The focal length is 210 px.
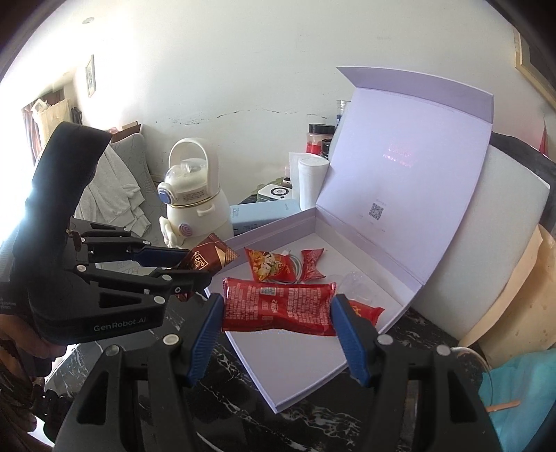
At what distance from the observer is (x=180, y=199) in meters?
0.251

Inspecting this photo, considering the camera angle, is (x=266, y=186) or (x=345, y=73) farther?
(x=266, y=186)

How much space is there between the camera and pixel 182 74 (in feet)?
1.774

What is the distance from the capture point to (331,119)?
429mm

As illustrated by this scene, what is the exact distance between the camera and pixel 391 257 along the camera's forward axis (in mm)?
257

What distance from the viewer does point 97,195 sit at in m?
0.605

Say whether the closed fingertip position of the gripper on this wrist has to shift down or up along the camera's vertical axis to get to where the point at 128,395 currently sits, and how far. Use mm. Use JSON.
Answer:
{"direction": "down", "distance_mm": 18}

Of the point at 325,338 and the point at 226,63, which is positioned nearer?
the point at 325,338

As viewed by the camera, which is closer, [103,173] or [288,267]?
[288,267]

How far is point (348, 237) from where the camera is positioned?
0.319m

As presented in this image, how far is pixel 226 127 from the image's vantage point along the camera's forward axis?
595 millimetres

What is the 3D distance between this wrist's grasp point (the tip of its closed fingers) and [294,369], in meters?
0.136

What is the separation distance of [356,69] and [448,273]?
0.296 meters

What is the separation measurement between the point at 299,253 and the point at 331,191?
0.115 m

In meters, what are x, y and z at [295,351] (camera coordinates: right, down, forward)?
(0.022, 0.130, 0.226)

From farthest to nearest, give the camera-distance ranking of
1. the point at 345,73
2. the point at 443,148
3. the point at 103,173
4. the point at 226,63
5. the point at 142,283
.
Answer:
the point at 103,173, the point at 226,63, the point at 345,73, the point at 443,148, the point at 142,283

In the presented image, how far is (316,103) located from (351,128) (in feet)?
0.669

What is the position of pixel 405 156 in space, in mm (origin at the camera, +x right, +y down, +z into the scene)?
(166, -108, 224)

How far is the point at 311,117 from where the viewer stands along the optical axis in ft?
1.479

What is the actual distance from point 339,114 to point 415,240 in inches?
12.20

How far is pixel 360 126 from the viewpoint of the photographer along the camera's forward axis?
10.67 inches

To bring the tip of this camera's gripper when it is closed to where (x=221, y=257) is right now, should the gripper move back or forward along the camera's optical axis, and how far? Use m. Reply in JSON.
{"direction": "forward", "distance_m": 0.054}

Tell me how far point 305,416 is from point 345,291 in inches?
7.01

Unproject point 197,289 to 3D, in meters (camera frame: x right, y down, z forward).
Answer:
(-0.068, 0.042, 0.171)

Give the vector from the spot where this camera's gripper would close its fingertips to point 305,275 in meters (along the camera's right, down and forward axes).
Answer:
(0.041, 0.014, 0.175)

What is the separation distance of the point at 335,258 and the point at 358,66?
0.297 m

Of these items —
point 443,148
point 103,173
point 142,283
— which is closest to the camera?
point 142,283
